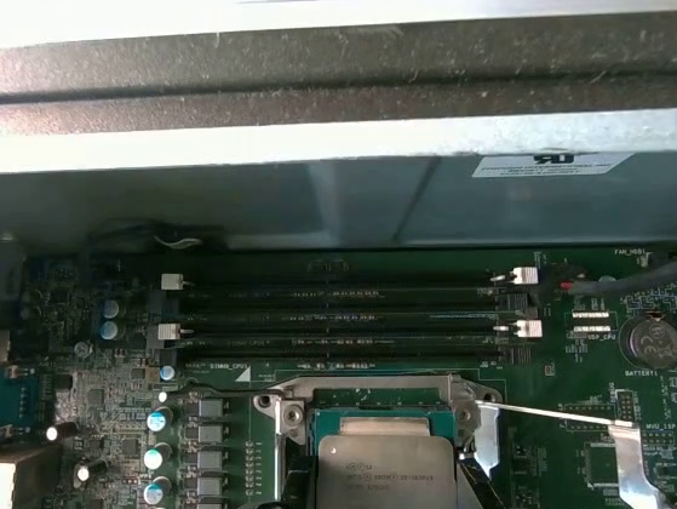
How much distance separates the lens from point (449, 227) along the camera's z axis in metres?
0.17

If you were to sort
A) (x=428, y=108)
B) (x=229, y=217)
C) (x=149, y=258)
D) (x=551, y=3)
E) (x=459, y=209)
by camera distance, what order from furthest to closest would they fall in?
(x=551, y=3) → (x=149, y=258) → (x=229, y=217) → (x=459, y=209) → (x=428, y=108)

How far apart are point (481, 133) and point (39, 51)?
6.2 centimetres

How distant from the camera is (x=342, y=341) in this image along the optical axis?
0.671 ft

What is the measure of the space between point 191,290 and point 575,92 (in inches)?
6.91

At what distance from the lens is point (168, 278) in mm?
193

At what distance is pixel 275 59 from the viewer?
0.209 ft

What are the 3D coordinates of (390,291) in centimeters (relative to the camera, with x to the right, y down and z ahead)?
(2.2, 1.6, 20.7)

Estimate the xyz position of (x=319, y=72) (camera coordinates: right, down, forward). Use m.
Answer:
(-0.003, -0.024, 0.063)

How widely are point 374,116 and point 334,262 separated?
14.8 centimetres

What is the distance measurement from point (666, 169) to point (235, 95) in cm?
9.9

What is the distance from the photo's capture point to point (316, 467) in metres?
0.15

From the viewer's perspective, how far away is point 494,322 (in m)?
0.20

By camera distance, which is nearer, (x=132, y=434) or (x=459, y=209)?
(x=459, y=209)

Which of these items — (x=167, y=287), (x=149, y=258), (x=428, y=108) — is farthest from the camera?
(x=149, y=258)

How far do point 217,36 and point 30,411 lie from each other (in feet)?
0.68

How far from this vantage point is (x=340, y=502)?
150 millimetres

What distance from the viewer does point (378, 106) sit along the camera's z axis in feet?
0.21

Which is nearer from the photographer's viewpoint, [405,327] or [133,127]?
[133,127]

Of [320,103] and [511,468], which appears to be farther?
[511,468]

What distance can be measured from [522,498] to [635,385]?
0.07 meters

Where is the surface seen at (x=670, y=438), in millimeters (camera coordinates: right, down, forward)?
(134, 74, 198)

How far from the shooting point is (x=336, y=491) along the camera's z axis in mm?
150
